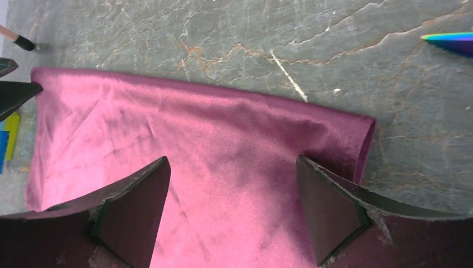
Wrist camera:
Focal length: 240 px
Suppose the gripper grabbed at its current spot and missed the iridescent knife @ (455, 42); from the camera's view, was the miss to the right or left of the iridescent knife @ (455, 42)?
Left
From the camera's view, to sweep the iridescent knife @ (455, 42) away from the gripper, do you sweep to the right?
Yes
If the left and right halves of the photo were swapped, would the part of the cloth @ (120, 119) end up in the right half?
Yes
